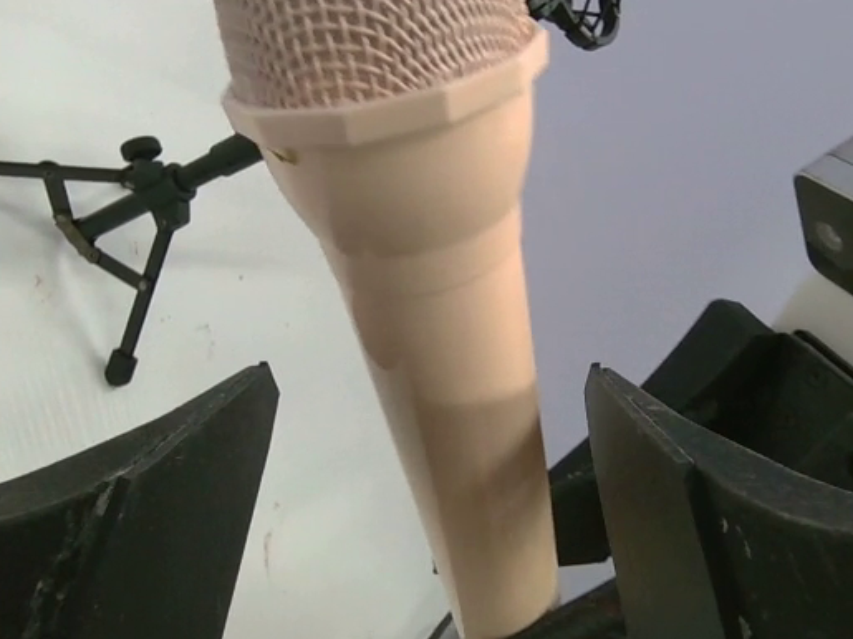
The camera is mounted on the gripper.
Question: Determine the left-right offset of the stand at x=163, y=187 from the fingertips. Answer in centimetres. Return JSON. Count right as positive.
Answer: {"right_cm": -15.7}

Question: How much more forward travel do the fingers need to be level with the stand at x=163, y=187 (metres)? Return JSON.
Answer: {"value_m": 0.199}

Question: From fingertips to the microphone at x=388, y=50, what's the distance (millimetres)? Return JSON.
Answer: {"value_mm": 86}

